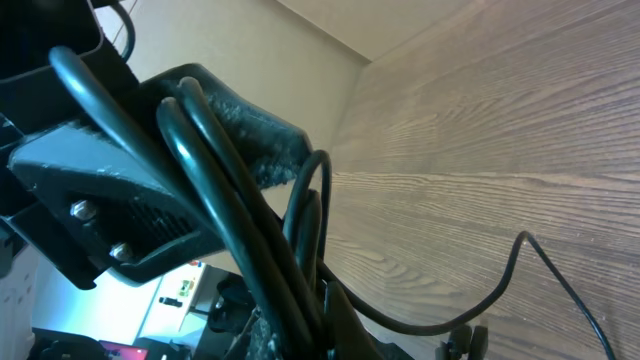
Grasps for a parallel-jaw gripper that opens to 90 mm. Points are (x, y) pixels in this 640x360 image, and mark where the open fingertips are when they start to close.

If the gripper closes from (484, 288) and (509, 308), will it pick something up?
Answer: Yes

